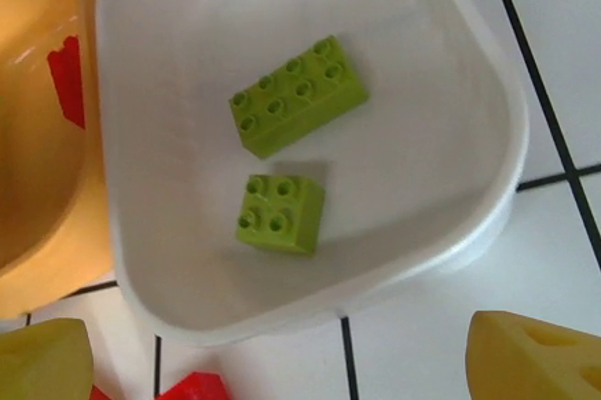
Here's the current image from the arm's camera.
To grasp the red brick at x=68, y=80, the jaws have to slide left.
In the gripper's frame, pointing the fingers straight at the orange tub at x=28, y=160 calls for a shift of 6.6 inches left and 4.2 inches down.
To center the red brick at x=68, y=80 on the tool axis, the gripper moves 5.2 inches left and 2.0 inches down.
